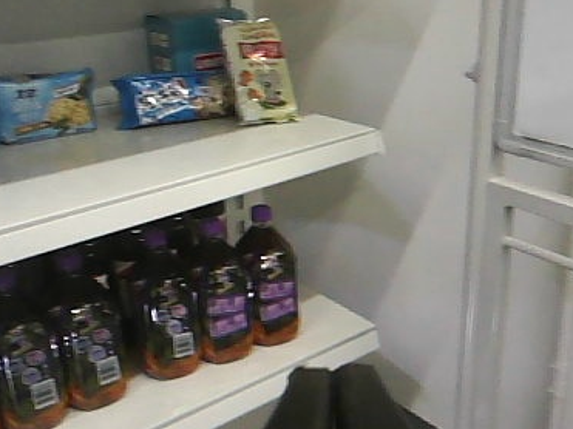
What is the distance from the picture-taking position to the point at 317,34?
53.52 inches

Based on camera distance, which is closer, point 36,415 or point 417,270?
point 36,415

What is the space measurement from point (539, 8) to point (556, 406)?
70.8 cm

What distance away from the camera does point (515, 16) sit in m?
0.667

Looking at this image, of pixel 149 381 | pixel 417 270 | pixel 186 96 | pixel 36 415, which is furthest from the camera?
pixel 417 270

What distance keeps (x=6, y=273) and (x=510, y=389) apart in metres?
0.788

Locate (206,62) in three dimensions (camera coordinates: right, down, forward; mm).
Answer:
(-118, -224, 1145)

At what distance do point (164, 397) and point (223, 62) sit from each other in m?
0.493

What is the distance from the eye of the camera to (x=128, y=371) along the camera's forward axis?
1.041m

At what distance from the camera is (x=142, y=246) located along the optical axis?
102.5cm

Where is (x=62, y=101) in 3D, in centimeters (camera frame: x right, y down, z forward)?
(-29.6, -15.0, 104.1)

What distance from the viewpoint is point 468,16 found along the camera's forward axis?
3.612 feet

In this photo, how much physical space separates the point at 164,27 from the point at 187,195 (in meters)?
0.362

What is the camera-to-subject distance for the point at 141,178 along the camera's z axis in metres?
0.885

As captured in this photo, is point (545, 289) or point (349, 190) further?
point (349, 190)

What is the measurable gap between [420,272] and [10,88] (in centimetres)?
71.8

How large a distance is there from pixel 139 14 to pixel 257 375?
56.7cm

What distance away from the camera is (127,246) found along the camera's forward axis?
1022mm

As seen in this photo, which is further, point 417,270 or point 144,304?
point 417,270

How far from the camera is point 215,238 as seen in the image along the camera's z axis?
41.87 inches

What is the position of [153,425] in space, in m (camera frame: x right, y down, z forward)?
(-0.162, 0.258, 0.944)

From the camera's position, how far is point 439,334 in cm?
133.6

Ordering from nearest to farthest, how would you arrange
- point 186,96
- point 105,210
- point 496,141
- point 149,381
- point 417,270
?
point 496,141, point 105,210, point 149,381, point 186,96, point 417,270
